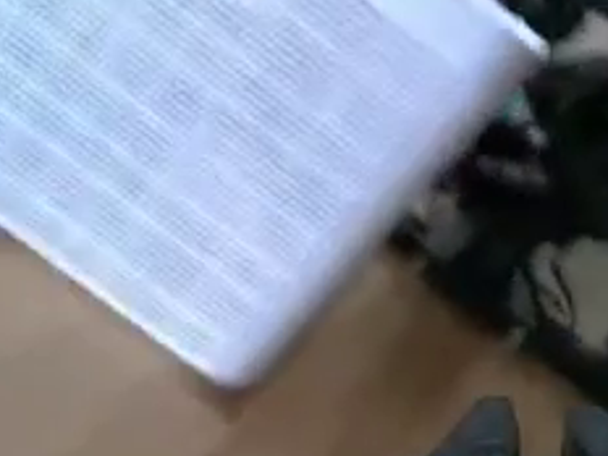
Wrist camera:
How far into the scene is point (480, 40), counting from the camera (mm)? Answer: Point (480, 40) sits about 339 mm away.
What's the camera's distance to point (153, 45) (mm)? Answer: Roughly 388 mm from the viewpoint.
Could you tell me how far apart point (153, 45) and point (158, 129) really are (mm)? Answer: Best guess: 36 mm.
I want to know how far point (216, 279) is from point (480, 40). Give it in mm. Answer: My estimate is 165 mm.
Quick one: point (158, 129) nearer the lens than point (572, 174)? (Y/N) Answer: Y
Point (556, 98) vs point (69, 132), which is nearer the lens? Answer: point (69, 132)
Camera-to-point (216, 279) range (mm)? Answer: It's 411 mm away.
